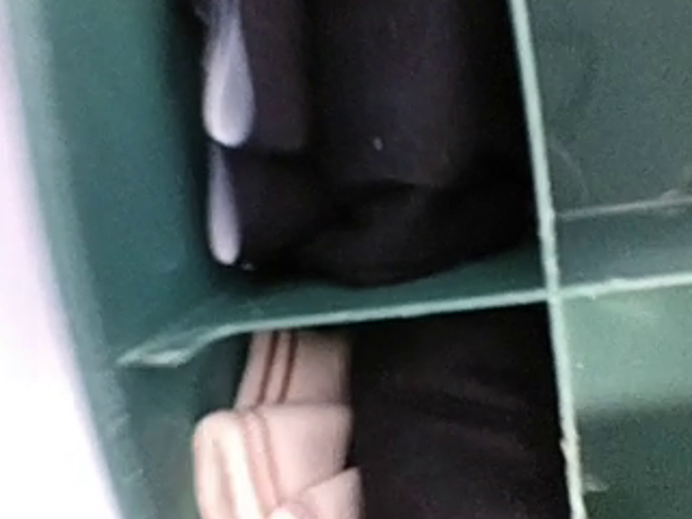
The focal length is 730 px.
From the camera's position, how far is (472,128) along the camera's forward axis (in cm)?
11.1

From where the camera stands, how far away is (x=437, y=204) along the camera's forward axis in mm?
112

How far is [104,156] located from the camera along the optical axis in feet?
0.340

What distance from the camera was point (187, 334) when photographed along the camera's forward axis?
108 mm

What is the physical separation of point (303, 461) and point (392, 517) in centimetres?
1.6

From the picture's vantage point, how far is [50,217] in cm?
9.6

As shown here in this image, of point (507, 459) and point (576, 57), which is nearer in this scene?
point (507, 459)

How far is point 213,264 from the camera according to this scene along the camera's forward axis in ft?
0.404

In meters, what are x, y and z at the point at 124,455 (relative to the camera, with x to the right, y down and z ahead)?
(-0.032, 0.028, 0.100)

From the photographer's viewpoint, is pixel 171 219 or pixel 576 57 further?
pixel 576 57

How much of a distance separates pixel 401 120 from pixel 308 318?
33 mm

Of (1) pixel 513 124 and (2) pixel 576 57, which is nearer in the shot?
(1) pixel 513 124

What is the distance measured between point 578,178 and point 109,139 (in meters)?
0.097

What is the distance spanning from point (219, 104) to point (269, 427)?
0.050m

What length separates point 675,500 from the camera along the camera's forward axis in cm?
16.1

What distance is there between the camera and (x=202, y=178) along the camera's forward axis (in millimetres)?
124

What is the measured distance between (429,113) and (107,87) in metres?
0.049

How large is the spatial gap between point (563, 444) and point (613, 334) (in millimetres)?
58

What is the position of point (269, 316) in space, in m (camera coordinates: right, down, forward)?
(-0.012, 0.009, 0.109)

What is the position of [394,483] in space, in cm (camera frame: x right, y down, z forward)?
(0.7, 3.3, 10.5)

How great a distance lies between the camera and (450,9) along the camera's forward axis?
0.108m
